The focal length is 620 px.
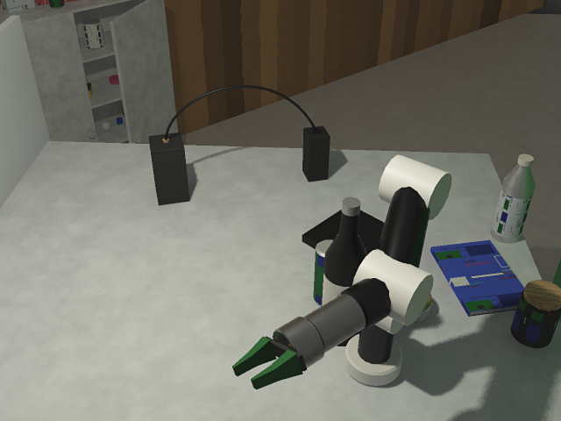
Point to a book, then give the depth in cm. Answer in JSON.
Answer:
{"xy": [479, 277], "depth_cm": 129.3}

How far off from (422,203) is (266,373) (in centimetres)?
35.1

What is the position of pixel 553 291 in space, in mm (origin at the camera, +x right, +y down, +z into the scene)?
(488, 145, 1115)

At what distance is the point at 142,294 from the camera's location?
126.8 cm

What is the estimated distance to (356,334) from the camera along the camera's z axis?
1153 mm

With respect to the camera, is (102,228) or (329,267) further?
(102,228)

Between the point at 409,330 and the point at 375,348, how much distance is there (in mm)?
160

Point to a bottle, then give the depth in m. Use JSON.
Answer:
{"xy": [514, 202], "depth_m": 1.340}

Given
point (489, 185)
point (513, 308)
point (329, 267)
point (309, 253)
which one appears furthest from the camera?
point (489, 185)

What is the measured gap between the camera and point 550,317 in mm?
1101

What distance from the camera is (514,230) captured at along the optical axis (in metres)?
1.381

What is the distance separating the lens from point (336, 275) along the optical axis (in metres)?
1.062

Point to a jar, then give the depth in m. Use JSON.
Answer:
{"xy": [537, 313], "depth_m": 1.101}

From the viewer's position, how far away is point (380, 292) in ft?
2.666

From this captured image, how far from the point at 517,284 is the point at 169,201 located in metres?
0.812

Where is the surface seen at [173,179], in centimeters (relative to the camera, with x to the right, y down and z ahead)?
(-25.4, -7.4, 148.5)

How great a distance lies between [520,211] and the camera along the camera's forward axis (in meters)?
1.351

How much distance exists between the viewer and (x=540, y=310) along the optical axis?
110.0 cm

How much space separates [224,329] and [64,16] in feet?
5.413
